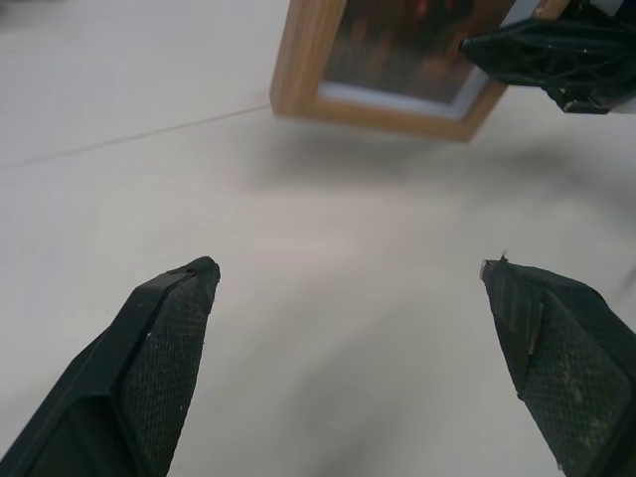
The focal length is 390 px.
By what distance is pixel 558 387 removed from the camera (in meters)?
0.070

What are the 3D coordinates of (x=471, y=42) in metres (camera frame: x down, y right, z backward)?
(-0.092, 0.072, -0.181)

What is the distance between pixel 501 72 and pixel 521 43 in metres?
0.020

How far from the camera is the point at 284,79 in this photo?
189 millimetres

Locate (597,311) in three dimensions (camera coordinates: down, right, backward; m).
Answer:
(0.012, 0.049, -0.067)

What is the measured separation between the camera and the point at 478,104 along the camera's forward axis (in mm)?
221

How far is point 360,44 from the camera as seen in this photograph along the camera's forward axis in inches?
6.92

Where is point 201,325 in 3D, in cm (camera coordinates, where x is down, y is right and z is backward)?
(2.0, -2.8, -9.3)

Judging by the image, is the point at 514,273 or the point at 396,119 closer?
the point at 514,273

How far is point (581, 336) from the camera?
6.4 centimetres

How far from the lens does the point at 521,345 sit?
3.22 inches

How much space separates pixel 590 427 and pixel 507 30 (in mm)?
171

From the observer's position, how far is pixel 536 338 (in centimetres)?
7.6

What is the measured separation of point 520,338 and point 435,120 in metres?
0.170

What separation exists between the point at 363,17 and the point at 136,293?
15.0 centimetres

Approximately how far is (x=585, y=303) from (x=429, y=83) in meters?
0.164

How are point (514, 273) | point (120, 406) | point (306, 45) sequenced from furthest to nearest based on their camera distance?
point (306, 45)
point (514, 273)
point (120, 406)

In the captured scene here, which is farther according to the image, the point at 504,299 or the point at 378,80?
the point at 378,80

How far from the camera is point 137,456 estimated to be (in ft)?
0.204

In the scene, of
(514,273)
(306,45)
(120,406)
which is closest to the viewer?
(120,406)

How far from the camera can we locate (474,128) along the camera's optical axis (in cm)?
23.7

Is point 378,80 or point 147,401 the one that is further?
point 378,80
